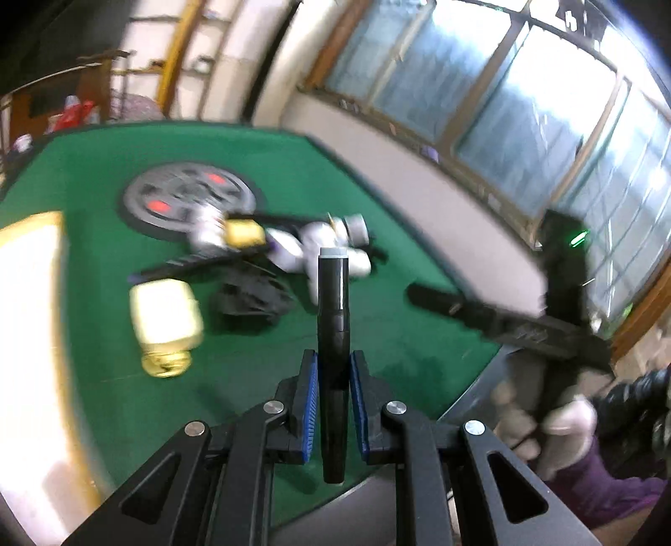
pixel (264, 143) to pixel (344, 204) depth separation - 87 millimeters
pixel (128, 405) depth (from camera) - 133 millimeters
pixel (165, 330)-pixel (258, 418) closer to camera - pixel (258, 418)
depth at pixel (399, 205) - 1283 millimeters
